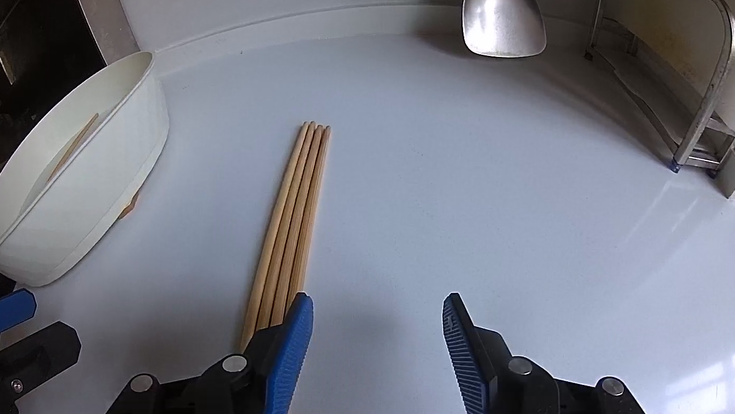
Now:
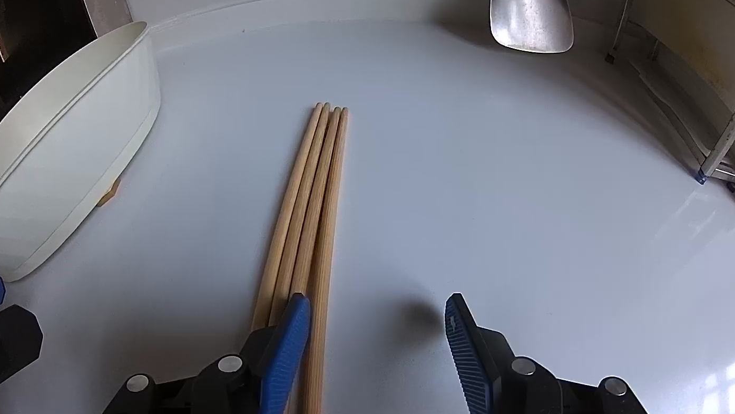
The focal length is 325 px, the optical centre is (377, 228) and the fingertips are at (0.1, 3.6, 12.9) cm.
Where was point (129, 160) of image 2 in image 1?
[145, 177]
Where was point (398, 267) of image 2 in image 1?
[382, 267]
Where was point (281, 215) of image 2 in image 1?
[270, 226]
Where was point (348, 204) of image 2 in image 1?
[332, 211]
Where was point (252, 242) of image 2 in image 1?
[246, 250]
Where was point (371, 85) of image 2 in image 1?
[351, 101]
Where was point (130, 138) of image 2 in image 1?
[146, 158]
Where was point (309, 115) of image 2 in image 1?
[297, 133]
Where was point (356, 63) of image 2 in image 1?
[340, 81]
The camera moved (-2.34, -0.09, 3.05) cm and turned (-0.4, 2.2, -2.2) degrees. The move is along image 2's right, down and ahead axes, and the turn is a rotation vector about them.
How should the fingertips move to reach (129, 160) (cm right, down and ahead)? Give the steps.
Match in image 1: (145, 177)
Lens distortion: too large to triangulate
Estimated depth ≈ 18.1 cm
Right of the camera ≈ -18.0 cm
Down from the camera ≈ -4.9 cm
From the fingertips = (right, down, depth) - fingertips = (-18.0, -4.9, 18.1) - (0.1, 3.6, 12.9) = (-18.1, -8.5, 5.2) cm
If I closed now, would that point be between the fingertips? no
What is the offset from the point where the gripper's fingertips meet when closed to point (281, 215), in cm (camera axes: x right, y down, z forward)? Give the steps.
Match in image 1: (270, 226)
Lens distortion: small
Without the rotation = (270, 226) rotated by (0.4, -2.2, 2.2) degrees = (256, 219)
Disparity in x = 256 - 281 = -25 px
Pixels from centre = 256 - 377 = -121 px
Depth = (focal length · move right - pixels from centre · move ahead) / disparity = (325 · (-2.34) - (-121) · 3.05) / (-25) = (-760.5 - (-369.05)) / (-25) = -391.45 / (-25) = 15.7 cm
Right of the camera ≈ -4.8 cm
Down from the camera ≈ -0.6 cm
From the fingertips = (right, down, depth) - fingertips = (-4.8, -0.6, 15.7) - (0.1, 3.6, 12.9) = (-4.9, -4.2, 2.8) cm
If I closed now, would that point be between the fingertips? no
